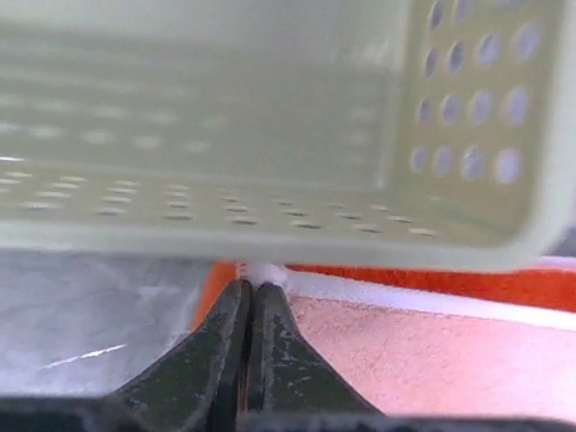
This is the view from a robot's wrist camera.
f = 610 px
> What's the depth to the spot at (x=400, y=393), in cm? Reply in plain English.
21.4 centimetres or so.
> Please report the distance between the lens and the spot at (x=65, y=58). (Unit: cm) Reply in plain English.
Looks like 19.0 centimetres.
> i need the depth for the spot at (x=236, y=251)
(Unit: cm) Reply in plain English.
It's roughly 11.8 centimetres from the lens.
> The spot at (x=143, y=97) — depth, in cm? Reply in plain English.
About 19.7 centimetres.
